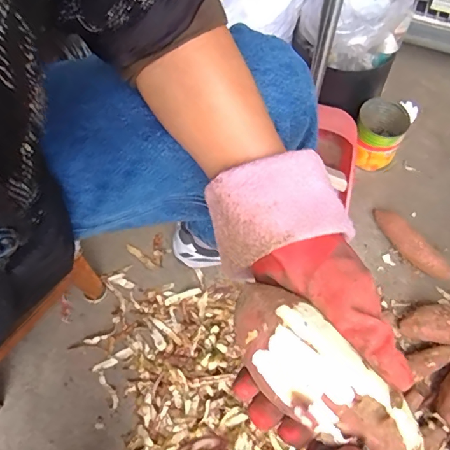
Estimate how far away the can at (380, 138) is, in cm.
92.2
